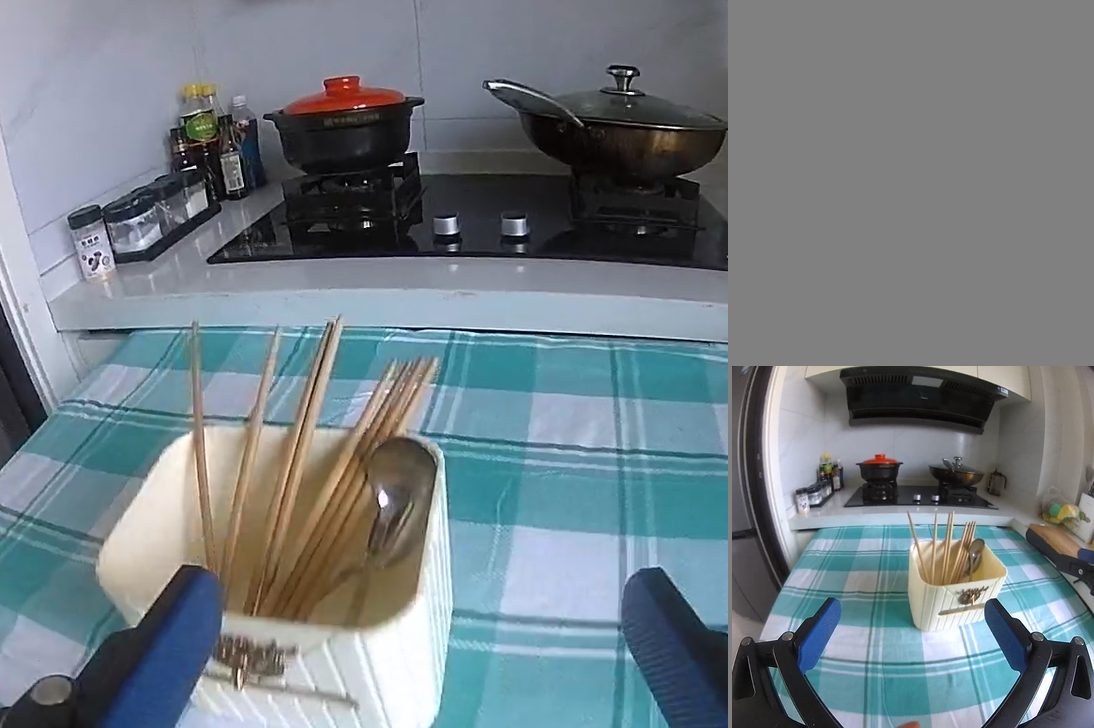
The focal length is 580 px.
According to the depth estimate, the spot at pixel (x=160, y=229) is 90.0 cm from the camera.
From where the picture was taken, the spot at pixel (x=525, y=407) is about 51.4 cm away.
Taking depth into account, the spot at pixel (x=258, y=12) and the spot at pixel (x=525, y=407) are 100.4 cm apart.
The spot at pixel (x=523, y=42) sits 93.9 cm from the camera.
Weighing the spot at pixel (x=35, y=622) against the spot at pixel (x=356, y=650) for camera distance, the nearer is the spot at pixel (x=356, y=650).
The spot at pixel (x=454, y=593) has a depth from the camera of 35.5 cm.
